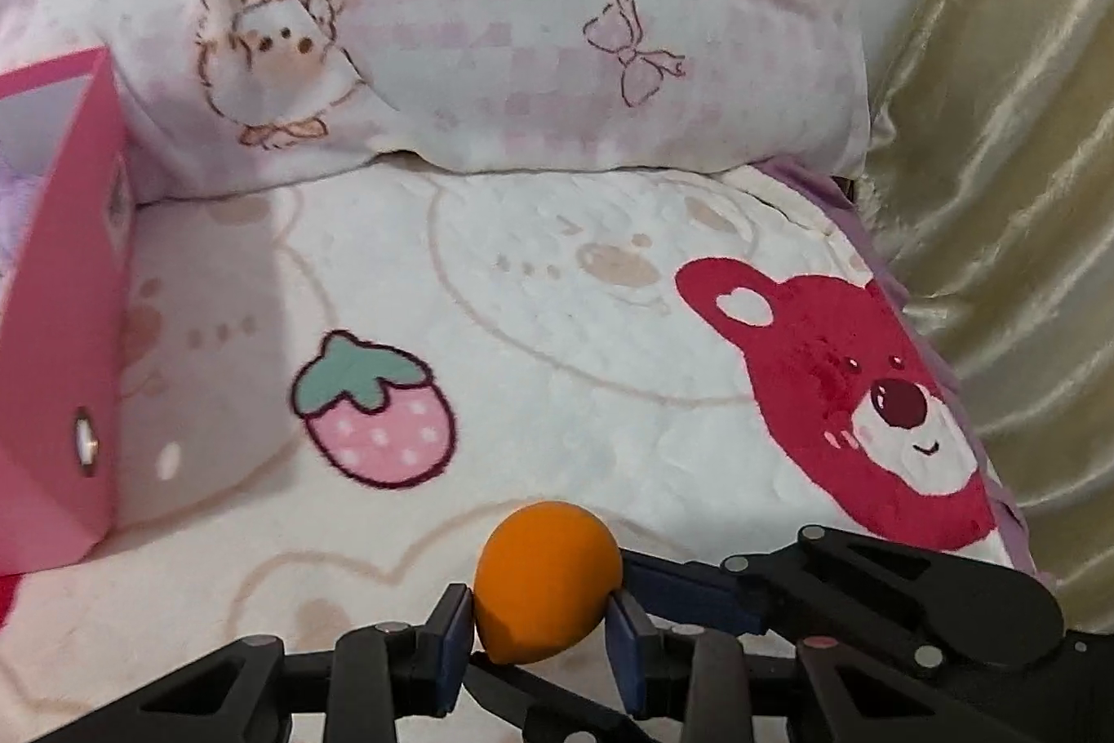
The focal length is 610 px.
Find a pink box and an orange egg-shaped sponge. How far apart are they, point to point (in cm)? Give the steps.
Pink box: at (53, 404), depth ~ 14.8 cm
Orange egg-shaped sponge: at (548, 574), depth ~ 15.2 cm
Difference across the image ~ 16.1 cm
Depth difference = 15.2 - 14.8 = 0.4 cm
Straight-line distance = sqrt(difference across the image**2 + depth difference**2) = sqrt(16.1**2 + 0.4**2) = 16.1 cm
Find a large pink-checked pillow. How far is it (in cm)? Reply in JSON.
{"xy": [257, 68], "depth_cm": 24.4}
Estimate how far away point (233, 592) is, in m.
0.200
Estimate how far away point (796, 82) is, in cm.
34.3
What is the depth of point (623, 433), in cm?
27.3
